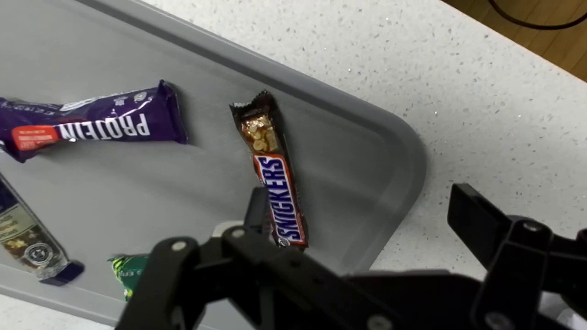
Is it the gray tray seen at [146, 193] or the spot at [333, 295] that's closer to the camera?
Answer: spot at [333, 295]
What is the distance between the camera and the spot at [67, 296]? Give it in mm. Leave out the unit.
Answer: 330
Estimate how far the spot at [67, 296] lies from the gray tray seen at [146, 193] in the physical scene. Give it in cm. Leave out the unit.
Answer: 14.9
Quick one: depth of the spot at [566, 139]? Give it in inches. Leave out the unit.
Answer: 10.6
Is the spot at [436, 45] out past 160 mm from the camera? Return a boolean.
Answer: true
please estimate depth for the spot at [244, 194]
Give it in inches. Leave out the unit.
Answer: 11.4
